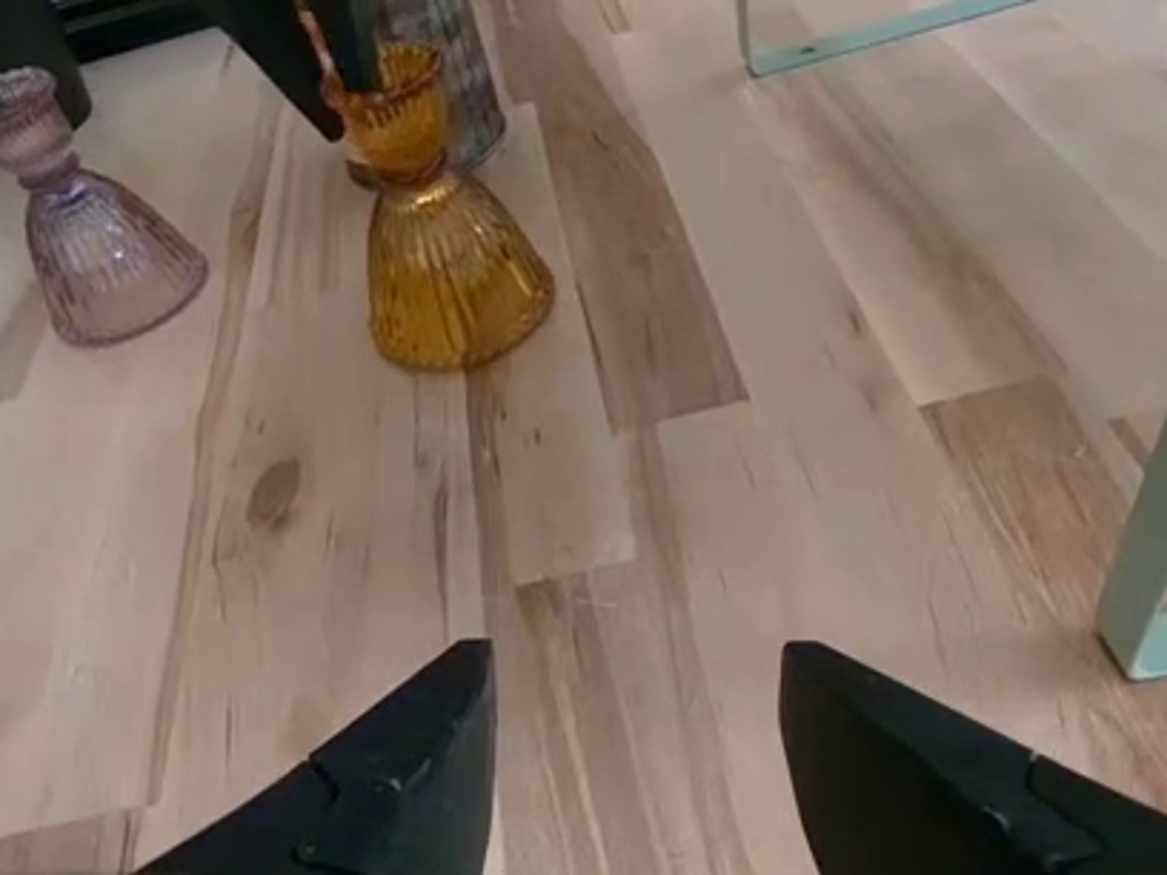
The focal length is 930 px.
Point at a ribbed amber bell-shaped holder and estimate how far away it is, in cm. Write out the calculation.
Location: (464, 284)
Edge pixels: (352, 96), (489, 359)
Apparent size = sqrt((489 - 352)^2 + (359 - 96)^2) = 297 px
Real size: about 9.1 cm
Distance from the camera = focal length * real size / apparent size = 930 * 9.1 / 297 = 28.5 cm
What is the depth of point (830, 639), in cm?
22.8
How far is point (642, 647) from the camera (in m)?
0.238
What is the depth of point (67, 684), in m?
0.269
